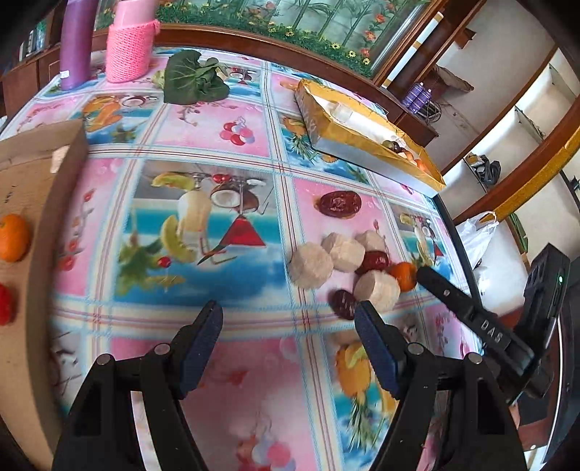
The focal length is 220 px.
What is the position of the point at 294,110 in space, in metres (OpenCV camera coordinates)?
(0.010, -0.214, 0.313)

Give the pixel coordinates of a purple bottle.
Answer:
(74,40)

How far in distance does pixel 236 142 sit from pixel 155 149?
8.6cm

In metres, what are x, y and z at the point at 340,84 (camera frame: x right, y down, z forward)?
(0.300, -0.927, 1.027)

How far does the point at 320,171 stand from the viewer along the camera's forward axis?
0.25m

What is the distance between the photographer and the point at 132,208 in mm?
138

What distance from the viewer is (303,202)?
210 millimetres

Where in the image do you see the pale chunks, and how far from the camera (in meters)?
(312,265), 0.152 meters

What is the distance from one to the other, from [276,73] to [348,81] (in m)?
0.97

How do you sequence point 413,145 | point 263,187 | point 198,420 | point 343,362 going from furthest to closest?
1. point 413,145
2. point 263,187
3. point 343,362
4. point 198,420

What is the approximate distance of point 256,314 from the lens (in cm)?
14.2

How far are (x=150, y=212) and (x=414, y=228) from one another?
0.32 meters

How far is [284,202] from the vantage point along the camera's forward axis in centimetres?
20.0

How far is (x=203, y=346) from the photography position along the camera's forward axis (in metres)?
0.09

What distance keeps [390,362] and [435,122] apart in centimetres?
184.2

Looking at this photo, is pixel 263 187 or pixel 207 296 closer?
pixel 207 296

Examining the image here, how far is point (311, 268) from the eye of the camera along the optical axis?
151 mm

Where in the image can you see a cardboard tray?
(33, 203)

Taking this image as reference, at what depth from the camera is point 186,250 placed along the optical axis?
0.14m
